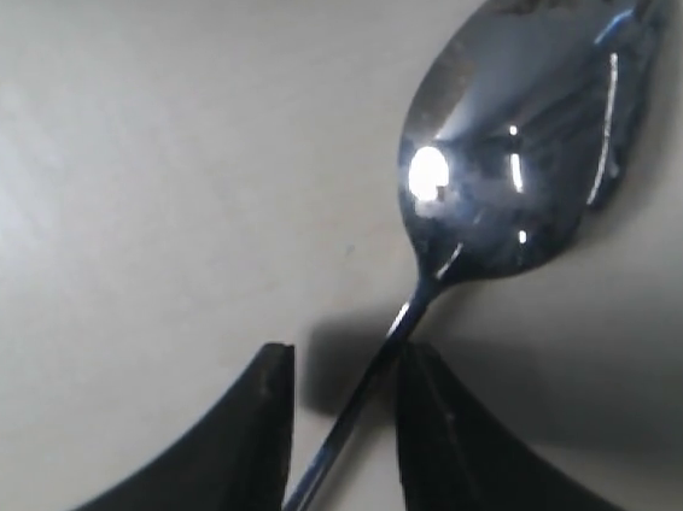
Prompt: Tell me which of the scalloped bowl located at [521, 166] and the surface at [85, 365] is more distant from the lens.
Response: surface at [85, 365]

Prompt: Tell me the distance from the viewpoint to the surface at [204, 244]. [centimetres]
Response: 12.6

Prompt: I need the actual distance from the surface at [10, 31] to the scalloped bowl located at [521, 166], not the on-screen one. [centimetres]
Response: 10.4

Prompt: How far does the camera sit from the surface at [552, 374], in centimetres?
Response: 12.1

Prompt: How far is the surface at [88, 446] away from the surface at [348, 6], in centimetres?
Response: 11.7

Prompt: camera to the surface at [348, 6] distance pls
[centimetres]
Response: 10.8

